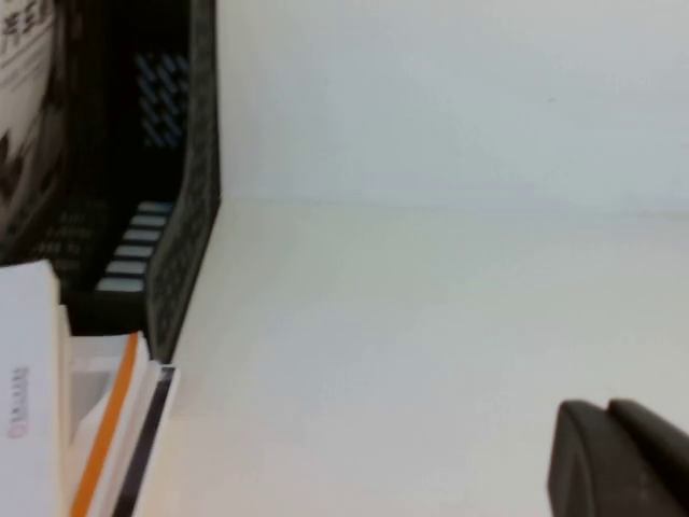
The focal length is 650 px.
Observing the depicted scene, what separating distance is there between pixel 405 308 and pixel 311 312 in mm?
78

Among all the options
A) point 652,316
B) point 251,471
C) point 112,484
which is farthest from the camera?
point 652,316

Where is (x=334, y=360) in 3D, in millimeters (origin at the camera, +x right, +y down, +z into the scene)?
(-6, 65, 484)

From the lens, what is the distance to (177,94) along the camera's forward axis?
1.875ft

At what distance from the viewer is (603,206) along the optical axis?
0.68 metres

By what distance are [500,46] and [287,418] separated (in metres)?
0.37

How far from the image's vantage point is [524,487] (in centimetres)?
41.1

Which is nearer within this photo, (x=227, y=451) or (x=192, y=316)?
(x=227, y=451)

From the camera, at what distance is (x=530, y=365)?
497 mm

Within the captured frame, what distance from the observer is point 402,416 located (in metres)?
0.45

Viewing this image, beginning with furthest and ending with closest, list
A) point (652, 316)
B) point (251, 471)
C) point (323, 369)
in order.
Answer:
point (652, 316)
point (323, 369)
point (251, 471)

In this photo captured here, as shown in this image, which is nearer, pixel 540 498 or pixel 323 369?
pixel 540 498

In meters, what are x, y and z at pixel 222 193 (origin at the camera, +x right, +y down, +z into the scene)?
(-0.118, -0.079, 0.645)

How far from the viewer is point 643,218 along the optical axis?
68.0 centimetres

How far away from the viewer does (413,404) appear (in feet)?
1.50

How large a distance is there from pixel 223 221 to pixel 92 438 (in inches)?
12.62

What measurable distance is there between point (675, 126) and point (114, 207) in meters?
0.53

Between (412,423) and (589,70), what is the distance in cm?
36.6

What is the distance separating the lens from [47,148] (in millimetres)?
471

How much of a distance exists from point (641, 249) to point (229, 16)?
0.43 m

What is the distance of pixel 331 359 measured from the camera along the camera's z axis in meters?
0.48

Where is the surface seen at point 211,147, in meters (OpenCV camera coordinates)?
(-0.114, -0.109, 0.569)
